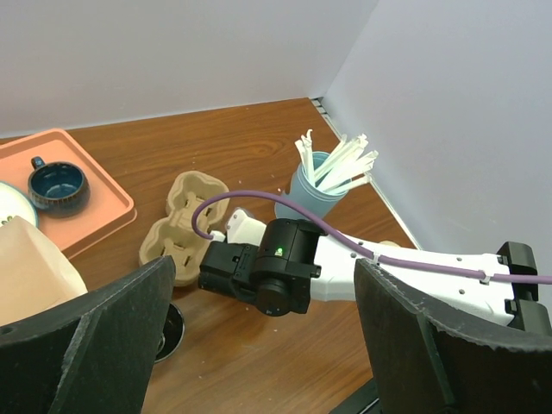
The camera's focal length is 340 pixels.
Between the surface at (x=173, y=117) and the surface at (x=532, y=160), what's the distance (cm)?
76.9cm
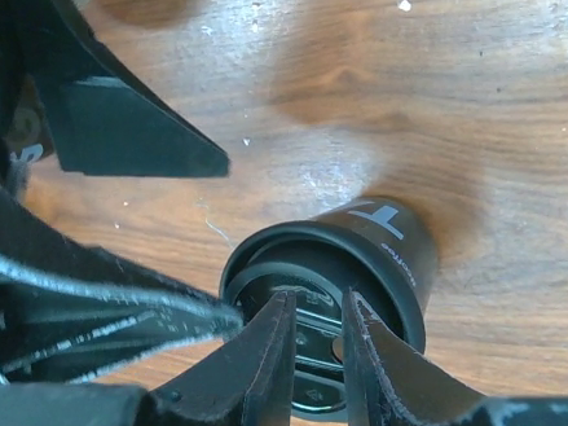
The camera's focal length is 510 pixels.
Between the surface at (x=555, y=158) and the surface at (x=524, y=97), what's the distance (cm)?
3.2cm
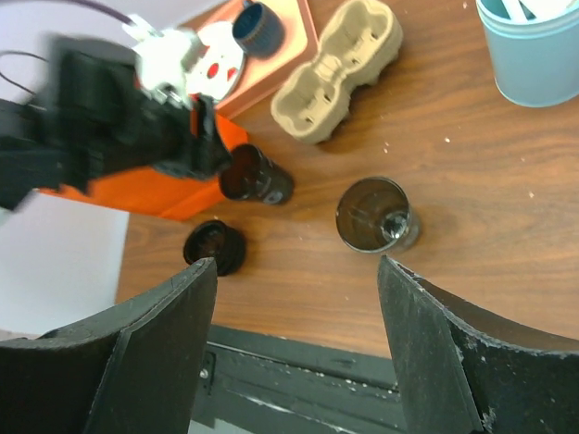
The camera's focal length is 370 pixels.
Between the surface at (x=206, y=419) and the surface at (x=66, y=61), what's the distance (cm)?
56.6cm
